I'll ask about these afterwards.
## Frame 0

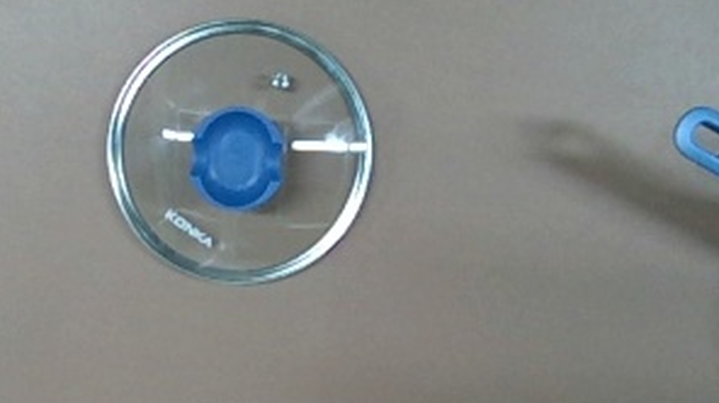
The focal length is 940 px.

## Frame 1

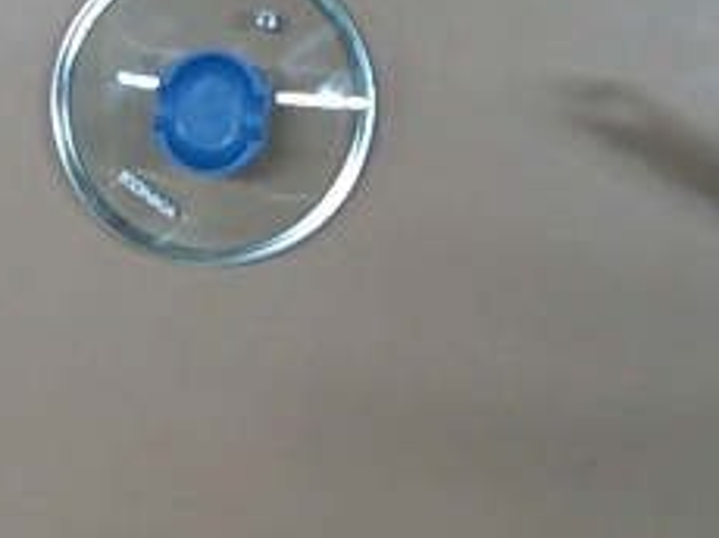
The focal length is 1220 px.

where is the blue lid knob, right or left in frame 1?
Left

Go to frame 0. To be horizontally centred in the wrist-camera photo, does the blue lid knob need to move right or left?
Right

